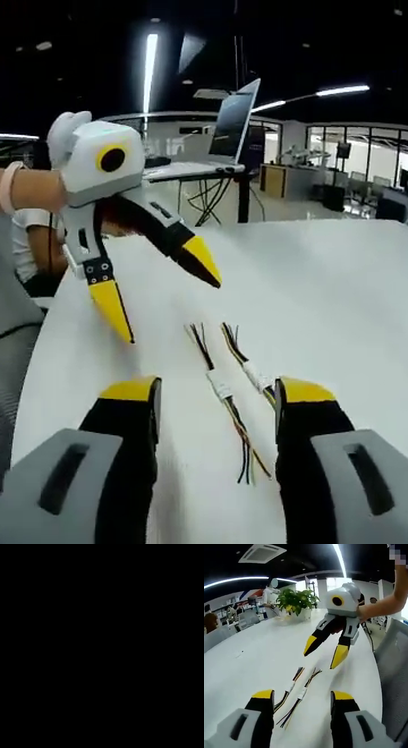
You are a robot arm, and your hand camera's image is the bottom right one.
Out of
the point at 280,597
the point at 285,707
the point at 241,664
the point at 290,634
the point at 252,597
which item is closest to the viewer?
the point at 285,707

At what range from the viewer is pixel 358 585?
348.6 cm

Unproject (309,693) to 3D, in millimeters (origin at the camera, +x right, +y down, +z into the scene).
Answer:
(8, 108, 186)

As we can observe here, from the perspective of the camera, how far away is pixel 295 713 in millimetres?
142

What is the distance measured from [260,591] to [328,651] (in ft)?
19.948

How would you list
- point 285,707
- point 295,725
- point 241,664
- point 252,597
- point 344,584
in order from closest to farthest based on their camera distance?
point 295,725, point 285,707, point 344,584, point 241,664, point 252,597

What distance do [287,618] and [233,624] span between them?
8.708 ft

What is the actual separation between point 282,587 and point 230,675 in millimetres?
6475

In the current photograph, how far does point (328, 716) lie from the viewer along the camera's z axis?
0.131 metres

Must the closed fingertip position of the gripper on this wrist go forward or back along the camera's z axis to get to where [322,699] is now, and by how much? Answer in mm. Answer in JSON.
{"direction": "forward", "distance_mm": 45}

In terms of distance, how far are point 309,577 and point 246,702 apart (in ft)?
19.586

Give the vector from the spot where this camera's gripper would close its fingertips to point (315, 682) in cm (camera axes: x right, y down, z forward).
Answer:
(2.9, 3.8, 9.1)

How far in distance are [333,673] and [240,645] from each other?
55.5cm

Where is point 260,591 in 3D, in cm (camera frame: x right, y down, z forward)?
(-281.6, -347.6, 435.7)

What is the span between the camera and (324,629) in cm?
20.4

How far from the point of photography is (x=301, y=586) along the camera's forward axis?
4691 mm

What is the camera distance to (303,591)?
0.667 m

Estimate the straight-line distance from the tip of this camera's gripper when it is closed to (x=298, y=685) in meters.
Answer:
0.097

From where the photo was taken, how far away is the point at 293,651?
1.169 feet

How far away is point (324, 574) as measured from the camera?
3947 millimetres

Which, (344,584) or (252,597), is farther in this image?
(252,597)

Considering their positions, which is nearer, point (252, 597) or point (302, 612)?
point (302, 612)

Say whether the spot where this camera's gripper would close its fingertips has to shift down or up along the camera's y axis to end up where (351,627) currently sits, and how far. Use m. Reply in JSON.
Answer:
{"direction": "up", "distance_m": 0.098}

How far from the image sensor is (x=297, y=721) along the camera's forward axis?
12.5cm

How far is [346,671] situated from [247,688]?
0.290m

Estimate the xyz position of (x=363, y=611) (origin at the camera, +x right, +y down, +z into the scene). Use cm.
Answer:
(16.8, -10.3, 21.0)

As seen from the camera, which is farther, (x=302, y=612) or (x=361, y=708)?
(x=302, y=612)
